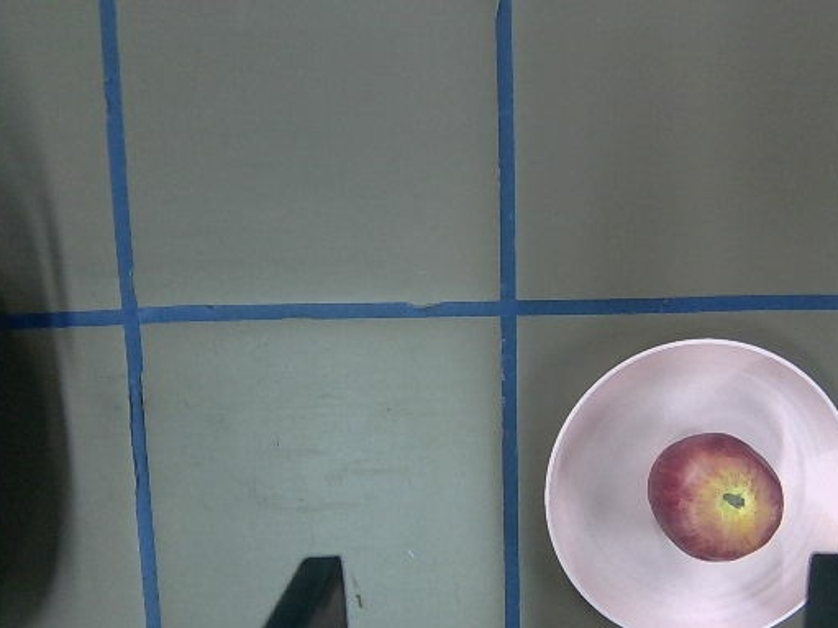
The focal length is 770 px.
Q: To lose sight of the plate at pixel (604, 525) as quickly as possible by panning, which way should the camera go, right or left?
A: left
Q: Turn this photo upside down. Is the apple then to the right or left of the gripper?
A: left
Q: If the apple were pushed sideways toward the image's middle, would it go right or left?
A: left
